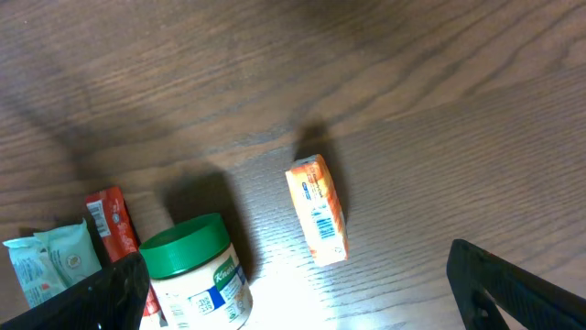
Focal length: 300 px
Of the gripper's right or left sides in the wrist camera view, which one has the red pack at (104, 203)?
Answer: left
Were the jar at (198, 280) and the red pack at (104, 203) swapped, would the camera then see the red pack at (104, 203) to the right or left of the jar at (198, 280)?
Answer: right
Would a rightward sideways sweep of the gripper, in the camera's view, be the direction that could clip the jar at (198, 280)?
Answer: no
